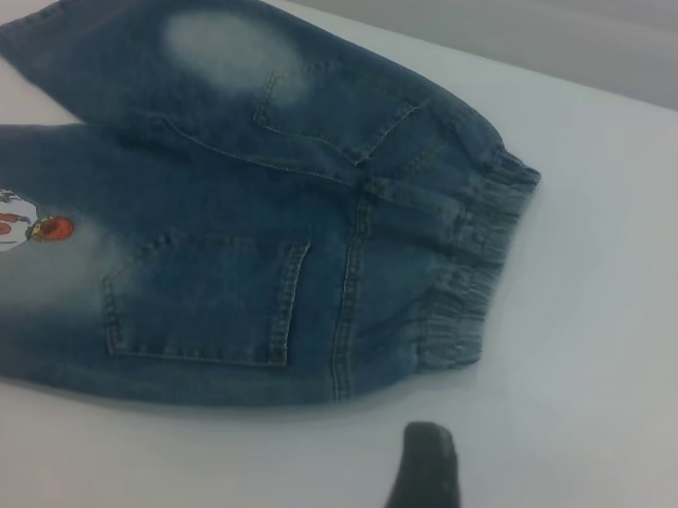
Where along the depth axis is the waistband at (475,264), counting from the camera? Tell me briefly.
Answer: From the lens, the waistband at (475,264) is about 22.5in away.
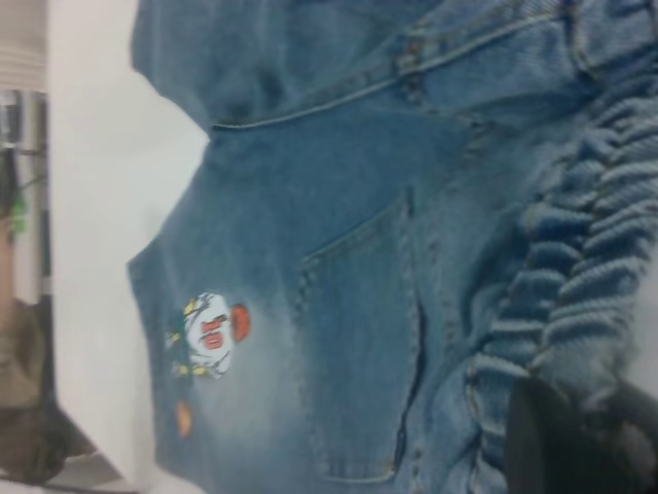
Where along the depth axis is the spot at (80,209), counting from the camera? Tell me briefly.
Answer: From the lens, the spot at (80,209) is about 27.5in away.
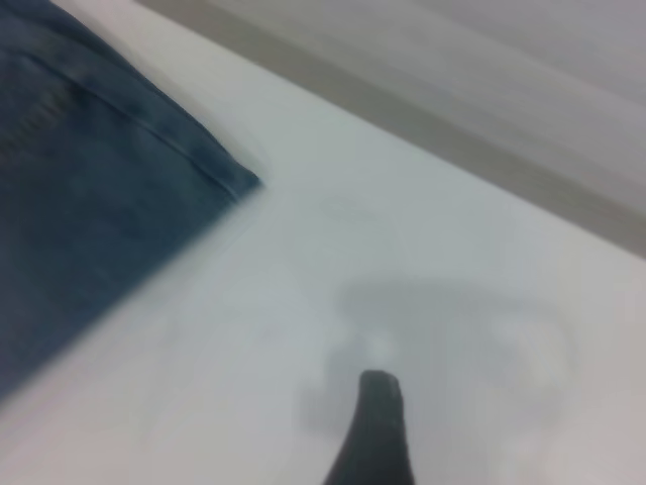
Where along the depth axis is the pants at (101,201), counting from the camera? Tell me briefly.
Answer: From the lens, the pants at (101,201) is about 16.1in away.
